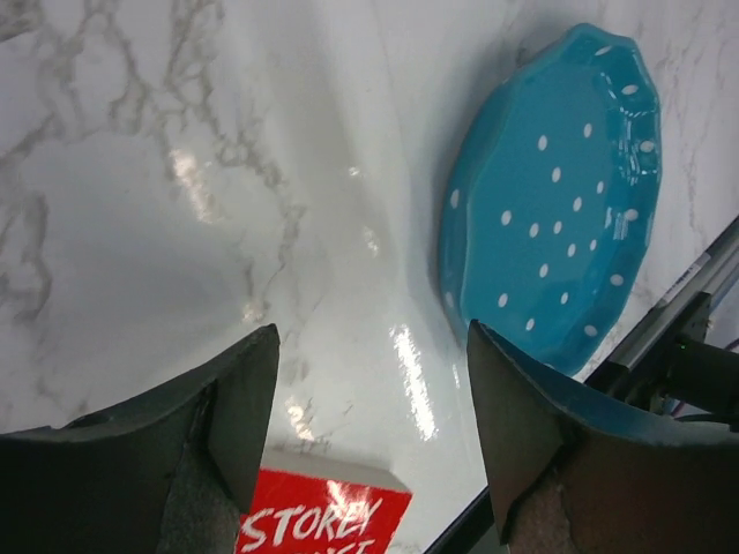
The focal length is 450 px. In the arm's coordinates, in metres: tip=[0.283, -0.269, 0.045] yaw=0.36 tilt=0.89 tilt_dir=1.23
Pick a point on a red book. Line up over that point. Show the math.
Red book: at (316, 504)
Going straight down, the gripper lands at: (313, 308)
Error right in the picture ≈ -0.011 m
Error up in the picture ≈ -0.076 m
Picture right, in the arm's axes = (cos(yaw), sin(yaw)) = (cos(0.36), sin(0.36)) = (0.936, 0.352)
Picture up, in the arm's axes = (-sin(yaw), cos(yaw)) = (-0.352, 0.936)
Move = error right · picture right + error up · picture up = -0.011 · (0.936, 0.352) + (-0.076) · (-0.352, 0.936) = (0.016, -0.075) m
Goal = tip + move = (0.283, -0.269) + (0.016, -0.075) = (0.299, -0.344) m
Length of the move = √(0.016² + (-0.075)²) = 0.077 m
Lined up before moving (within 0.02 m)? 0.077 ≥ 0.02, so no
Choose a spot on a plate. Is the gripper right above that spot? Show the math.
Plate: at (550, 202)
Going straight down, the gripper lands at: (313, 308)
Error right in the picture ≈ 0.145 m
Error up in the picture ≈ 0.034 m
Picture right, in the arm's axes = (cos(yaw), sin(yaw)) = (cos(0.36), sin(0.36)) = (0.936, 0.352)
Picture up, in the arm's axes = (-sin(yaw), cos(yaw)) = (-0.352, 0.936)
Move = error right · picture right + error up · picture up = 0.145 · (0.936, 0.352) + 0.034 · (-0.352, 0.936) = (0.124, 0.083) m
Goal = tip + move = (0.283, -0.269) + (0.124, 0.083) = (0.407, -0.186) m
Length of the move = √(0.124² + 0.083²) = 0.149 m
Lined up (within 0.02 m)? 0.149 ≥ 0.02, so no
